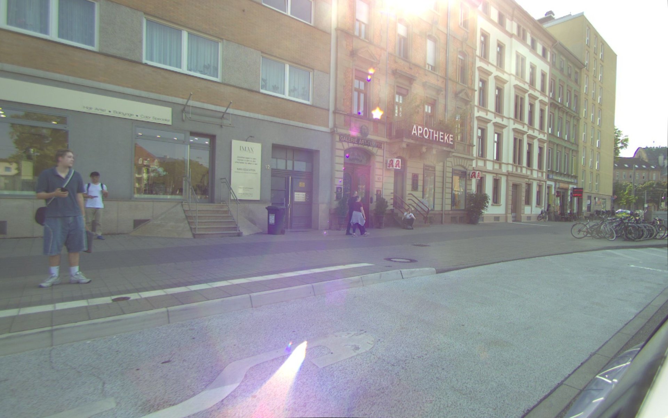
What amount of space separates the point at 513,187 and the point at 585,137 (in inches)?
765

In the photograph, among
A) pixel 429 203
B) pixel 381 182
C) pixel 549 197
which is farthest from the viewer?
pixel 549 197

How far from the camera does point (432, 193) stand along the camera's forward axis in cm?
2176

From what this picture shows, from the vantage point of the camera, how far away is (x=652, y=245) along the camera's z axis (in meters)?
13.0

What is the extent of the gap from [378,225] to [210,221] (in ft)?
30.9

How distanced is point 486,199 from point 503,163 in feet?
20.1

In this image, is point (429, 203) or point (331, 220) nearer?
point (331, 220)

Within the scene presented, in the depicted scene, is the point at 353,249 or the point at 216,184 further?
the point at 216,184

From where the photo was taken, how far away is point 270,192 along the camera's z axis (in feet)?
49.3

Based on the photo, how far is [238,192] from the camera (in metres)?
13.4

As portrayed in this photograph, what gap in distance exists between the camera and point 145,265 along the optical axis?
654 centimetres

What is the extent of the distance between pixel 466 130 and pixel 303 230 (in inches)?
613

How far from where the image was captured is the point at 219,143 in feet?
42.5

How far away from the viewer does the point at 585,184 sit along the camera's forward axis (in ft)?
134

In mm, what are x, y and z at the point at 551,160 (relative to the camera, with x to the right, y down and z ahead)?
(22276, -4296, 34693)

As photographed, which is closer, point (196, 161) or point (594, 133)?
point (196, 161)

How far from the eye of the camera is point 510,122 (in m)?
27.9

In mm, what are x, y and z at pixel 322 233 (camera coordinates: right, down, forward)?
(-290, 1116, 13854)

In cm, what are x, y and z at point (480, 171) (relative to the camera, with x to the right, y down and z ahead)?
(1032, -220, 2363)

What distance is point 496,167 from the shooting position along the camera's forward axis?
26.6 metres

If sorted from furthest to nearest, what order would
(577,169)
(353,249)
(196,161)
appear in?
(577,169) → (196,161) → (353,249)

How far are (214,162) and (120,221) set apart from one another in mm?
3621

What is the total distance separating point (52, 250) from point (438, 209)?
20.1 m
